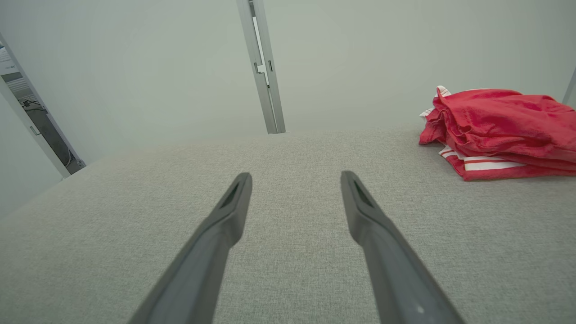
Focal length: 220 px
Q1. Measured from the camera, is the garment at pixel <499, 130> farther than the spot at <509, 308>? Write 1 for yes and 0 for no.
A1. 1

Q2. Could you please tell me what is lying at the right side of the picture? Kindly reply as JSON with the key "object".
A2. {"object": "folded red and white fabric"}

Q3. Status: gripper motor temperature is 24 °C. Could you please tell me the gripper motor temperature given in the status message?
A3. The gripper motor temperature is 24 °C.

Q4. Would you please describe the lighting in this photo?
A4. The scene is lit by soft, even light with no harsh shadows.

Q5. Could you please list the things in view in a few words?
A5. Gripper fingers, red and white cloth, grey surface, pale panels

